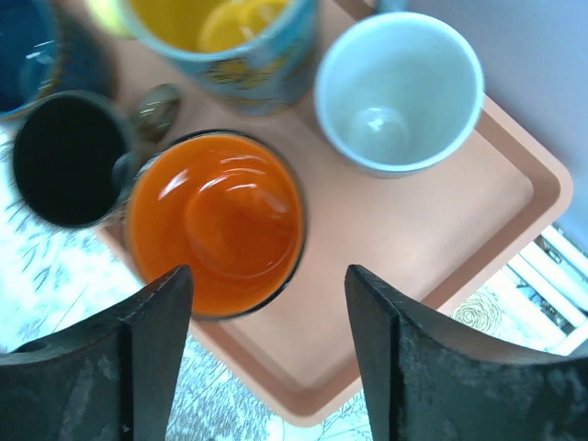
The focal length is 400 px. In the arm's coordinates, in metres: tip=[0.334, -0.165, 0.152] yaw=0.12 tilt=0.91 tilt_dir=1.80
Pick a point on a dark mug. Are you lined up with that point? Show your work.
Dark mug: pixel (21, 54)
Going straight down, the gripper lands at: (280, 265)
Gap right in the image ≈ -0.181 m
Gap up in the image ≈ 0.137 m
Image right, in the arm's axes = (cos(yaw), sin(yaw)) = (cos(0.12), sin(0.12)) = (0.993, 0.120)
Image up, in the arm's axes = (-sin(yaw), cos(yaw)) = (-0.120, 0.993)
Move = gap right × image right + gap up × image up = -0.181 × (0.993, 0.120) + 0.137 × (-0.120, 0.993) = (-0.196, 0.114) m
New position = tip + move = (0.334, -0.165) + (-0.196, 0.114) = (0.138, -0.051) m
Length of the move = √((-0.196)² + 0.114²) = 0.227 m
Lined up (within 0.02 m)? 0.227 ≥ 0.02, so no
